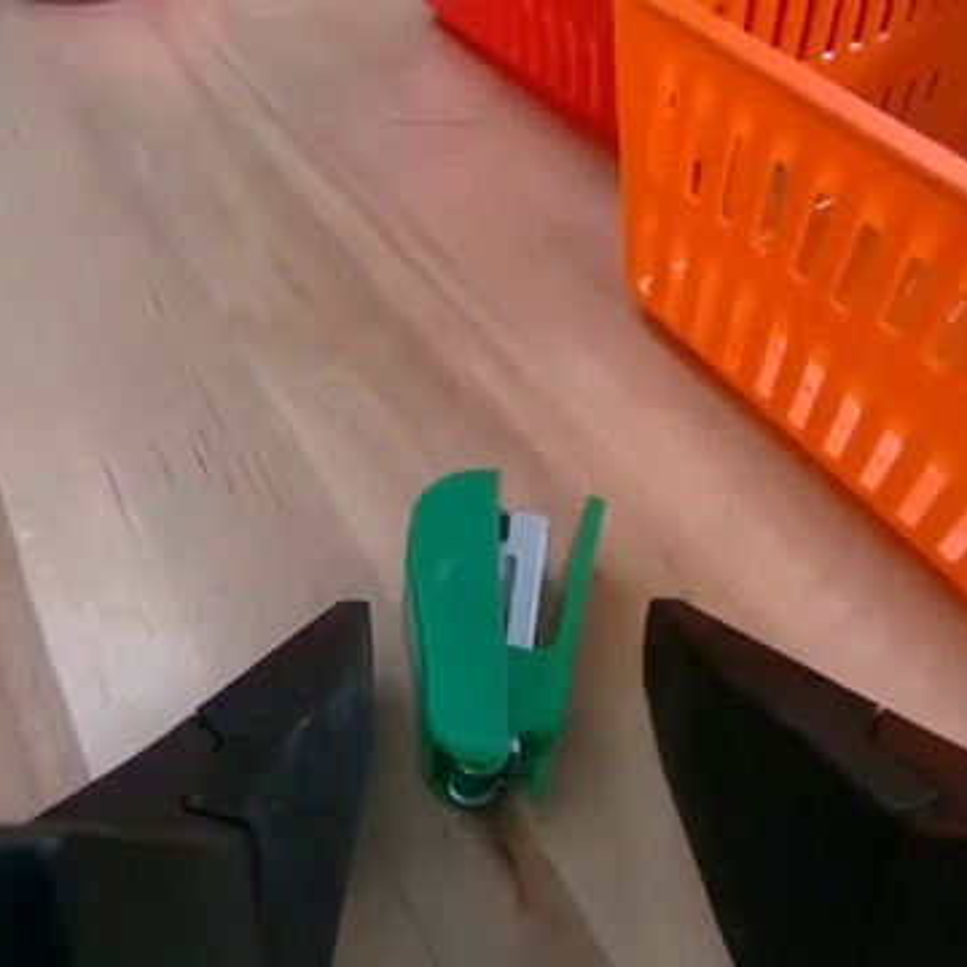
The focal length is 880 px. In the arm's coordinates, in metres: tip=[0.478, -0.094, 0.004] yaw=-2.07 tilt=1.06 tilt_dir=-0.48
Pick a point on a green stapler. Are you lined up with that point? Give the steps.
Green stapler: at (487, 632)
Where the gripper would land if lowered vertically: (520, 632)
Error right in the picture ≈ -0.004 m
Error up in the picture ≈ -0.005 m
Picture right, in the arm's axes = (cos(yaw), sin(yaw)) = (cos(-2.07), sin(-2.07)) = (-0.479, -0.878)
Picture up, in the arm's axes = (-sin(yaw), cos(yaw)) = (0.878, -0.479)
Move = error right × picture right + error up × picture up = -0.004 × (-0.479, -0.878) + (-0.005) × (0.878, -0.479) = (-0.002, 0.006) m
Goal = tip + move = (0.478, -0.094) + (-0.002, 0.006) = (0.476, -0.088) m
Distance to move = √((-0.002)² + 0.006²) = 0.006 m
Lined up (within 0.02 m)? 0.006 < 0.02, so yes
